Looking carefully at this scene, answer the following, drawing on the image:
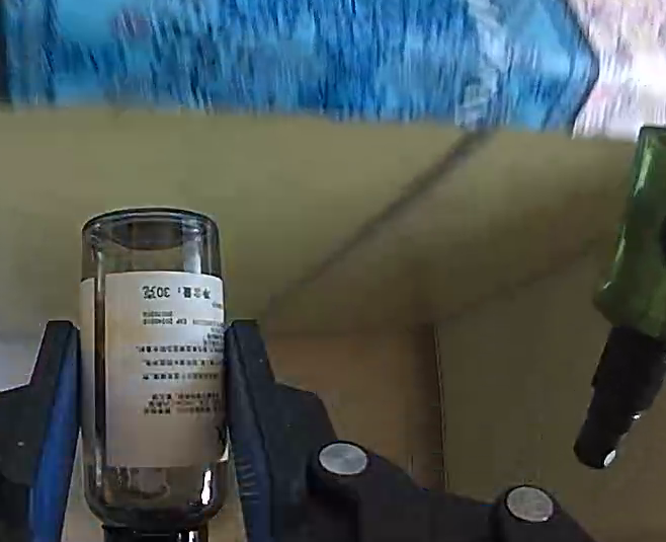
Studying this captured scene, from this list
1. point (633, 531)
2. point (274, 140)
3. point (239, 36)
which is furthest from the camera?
point (633, 531)

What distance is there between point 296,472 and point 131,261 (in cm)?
5.2

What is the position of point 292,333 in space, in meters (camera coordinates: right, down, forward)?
(-0.059, 0.094, 0.935)

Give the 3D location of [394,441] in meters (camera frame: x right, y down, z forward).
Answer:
(0.105, 0.263, 0.951)

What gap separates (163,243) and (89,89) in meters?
0.134

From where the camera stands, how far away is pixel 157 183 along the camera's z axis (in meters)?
0.390

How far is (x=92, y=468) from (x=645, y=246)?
14.5 cm

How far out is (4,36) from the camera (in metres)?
0.182

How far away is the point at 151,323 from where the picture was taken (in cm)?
10.7

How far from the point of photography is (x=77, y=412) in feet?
0.342

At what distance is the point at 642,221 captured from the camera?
0.156m

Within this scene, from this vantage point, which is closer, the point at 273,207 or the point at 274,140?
the point at 274,140

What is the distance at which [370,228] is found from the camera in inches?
21.19

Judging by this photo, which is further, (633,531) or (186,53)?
(633,531)

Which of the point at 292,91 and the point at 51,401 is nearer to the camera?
the point at 51,401

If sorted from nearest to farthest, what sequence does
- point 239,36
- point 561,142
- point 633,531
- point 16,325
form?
point 239,36, point 561,142, point 633,531, point 16,325

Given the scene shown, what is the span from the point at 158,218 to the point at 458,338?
0.873 m

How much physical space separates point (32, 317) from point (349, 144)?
51.7 cm

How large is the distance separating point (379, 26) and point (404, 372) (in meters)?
0.808

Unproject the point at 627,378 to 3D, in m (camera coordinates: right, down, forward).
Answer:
(0.089, 0.033, 0.170)

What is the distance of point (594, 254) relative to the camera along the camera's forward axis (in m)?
0.669

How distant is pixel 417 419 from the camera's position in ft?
3.201

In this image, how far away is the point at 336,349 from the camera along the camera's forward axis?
0.957 m
